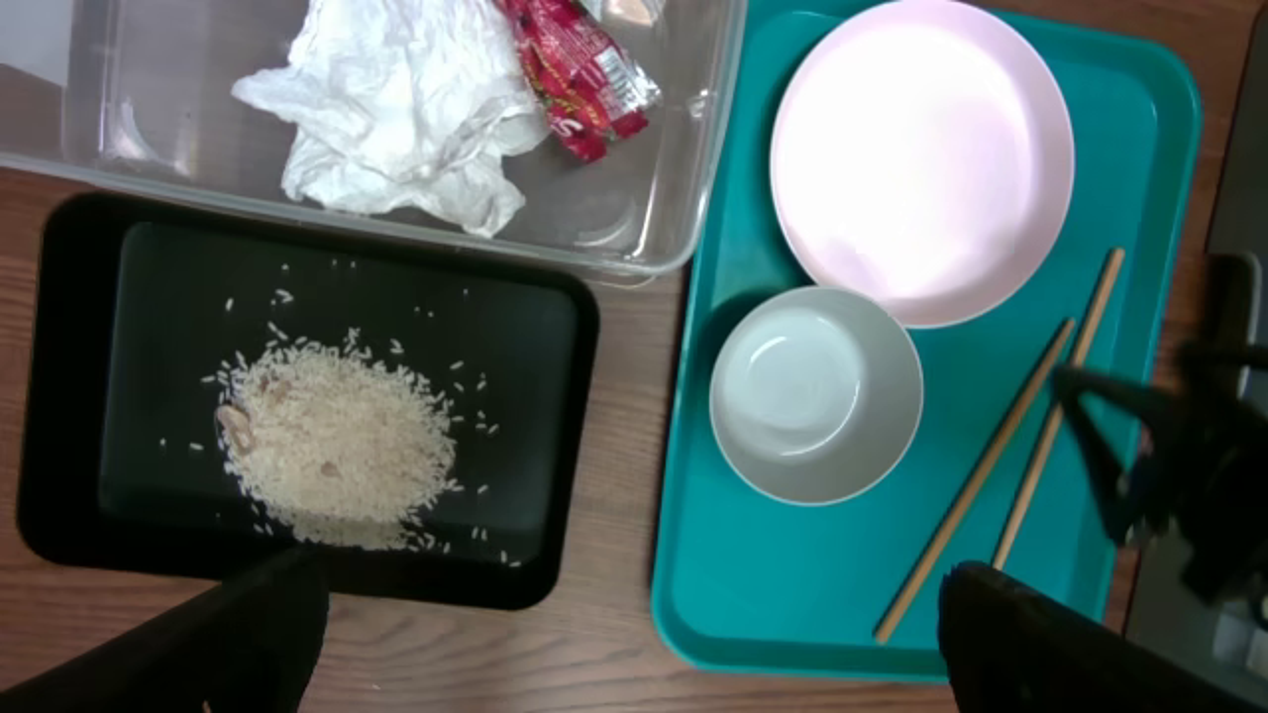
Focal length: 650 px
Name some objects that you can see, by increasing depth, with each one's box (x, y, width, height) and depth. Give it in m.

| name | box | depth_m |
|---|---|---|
| crumpled white tissue | [232, 0, 317, 238] | 0.331 |
| clear plastic bin | [0, 0, 747, 277] | 0.335 |
| red snack wrapper | [495, 0, 165, 162] | 0.339 |
| black tray | [18, 194, 580, 414] | 0.349 |
| white rice pile | [218, 333, 242, 216] | 0.367 |
| white bowl | [771, 0, 303, 327] | 0.388 |
| white bowl | [709, 287, 214, 218] | 0.392 |
| teal tray | [652, 0, 549, 681] | 0.407 |
| wooden chopstick | [874, 319, 200, 325] | 0.411 |
| wooden chopstick | [993, 248, 132, 322] | 0.411 |

